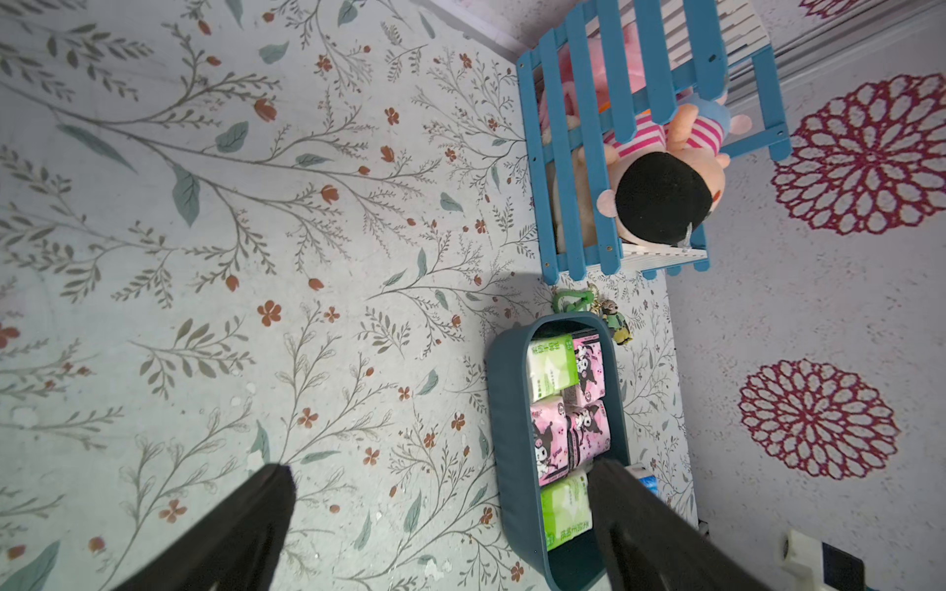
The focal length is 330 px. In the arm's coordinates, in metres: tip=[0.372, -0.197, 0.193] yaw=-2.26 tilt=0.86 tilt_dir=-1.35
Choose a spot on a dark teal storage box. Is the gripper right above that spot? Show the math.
Dark teal storage box: pixel (573, 565)
Going straight down, the gripper lands at: (300, 402)
Offset right in the image ≈ 0.265 m
Offset up in the image ≈ -0.167 m
Image right, in the arm's axes = (cos(yaw), sin(yaw)) = (cos(-2.26), sin(-2.26)) = (-0.636, -0.772)
Image up, in the arm's axes = (-sin(yaw), cos(yaw)) = (0.772, -0.636)
Move = offset right * image right + offset up * image up = 0.265 * (-0.636, -0.772) + (-0.167) * (0.772, -0.636) = (-0.297, -0.098) m
New position = tip + move = (0.372, -0.197) + (-0.297, -0.098) = (0.075, -0.295) m
Length of the move = sqrt((-0.297)^2 + (-0.098)^2) = 0.313 m
Lined up (within 0.02 m)? 0.313 >= 0.02, so no
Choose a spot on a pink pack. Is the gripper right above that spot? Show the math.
Pink pack: pixel (550, 423)
Going straight down, the gripper lands at: (300, 402)
Offset right in the image ≈ 0.220 m
Offset up in the image ≈ -0.029 m
Image right, in the arm's axes = (cos(yaw), sin(yaw)) = (cos(-2.26), sin(-2.26)) = (-0.636, -0.772)
Image up, in the arm's axes = (-sin(yaw), cos(yaw)) = (0.772, -0.636)
Move = offset right * image right + offset up * image up = 0.220 * (-0.636, -0.772) + (-0.029) * (0.772, -0.636) = (-0.162, -0.151) m
New position = tip + move = (0.372, -0.197) + (-0.162, -0.151) = (0.210, -0.348) m
Length of the move = sqrt((-0.162)^2 + (-0.151)^2) = 0.221 m
Lined up (within 0.02 m)? 0.221 >= 0.02, so no
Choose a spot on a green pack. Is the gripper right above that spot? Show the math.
Green pack: pixel (566, 509)
Going straight down, the gripper lands at: (300, 402)
Offset right in the image ≈ 0.240 m
Offset up in the image ≈ -0.108 m
Image right, in the arm's axes = (cos(yaw), sin(yaw)) = (cos(-2.26), sin(-2.26)) = (-0.636, -0.772)
Image up, in the arm's axes = (-sin(yaw), cos(yaw)) = (0.772, -0.636)
Move = offset right * image right + offset up * image up = 0.240 * (-0.636, -0.772) + (-0.108) * (0.772, -0.636) = (-0.236, -0.117) m
New position = tip + move = (0.372, -0.197) + (-0.236, -0.117) = (0.136, -0.314) m
Length of the move = sqrt((-0.236)^2 + (-0.117)^2) = 0.263 m
Lined up (within 0.02 m)? 0.263 >= 0.02, so no
